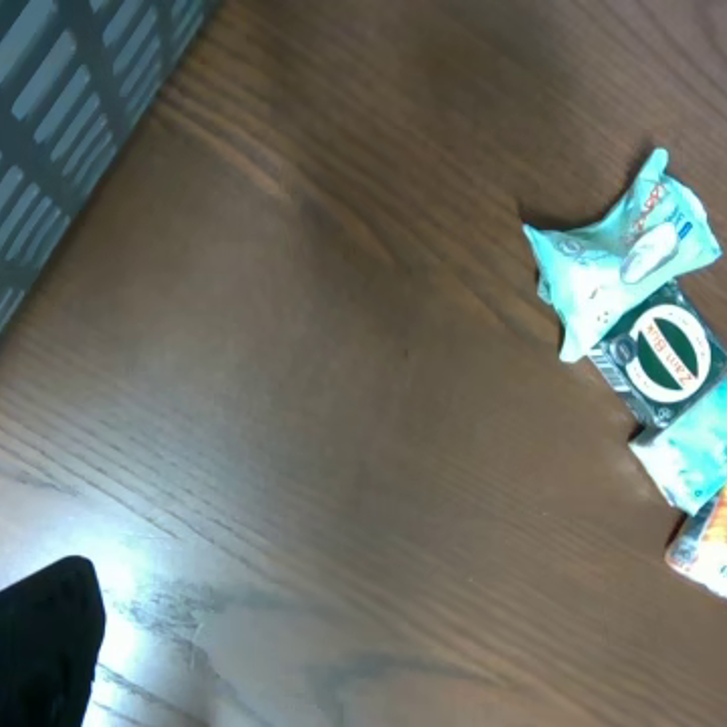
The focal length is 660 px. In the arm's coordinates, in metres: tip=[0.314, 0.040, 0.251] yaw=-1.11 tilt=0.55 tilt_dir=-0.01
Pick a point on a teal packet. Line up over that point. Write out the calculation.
Teal packet: at (606, 261)
Going straight down, the gripper lands at: (280, 442)
Offset right in the picture: about 0.167 m
Offset up in the picture: about 0.098 m
Picture right, in the arm's axes = (cos(yaw), sin(yaw)) = (cos(-1.11), sin(-1.11)) = (0.445, -0.896)
Picture up, in the arm's axes = (-sin(yaw), cos(yaw)) = (0.896, 0.445)
Move = offset right * picture right + offset up * picture up = 0.167 * (0.445, -0.896) + 0.098 * (0.896, 0.445) = (0.162, -0.106) m
Target = tip + move = (0.314, 0.040) + (0.162, -0.106) = (0.476, -0.066) m
Length of the move = sqrt(0.162^2 + (-0.106)^2) = 0.194 m
Already lined up (within 0.02 m)? 0.194 >= 0.02, so no
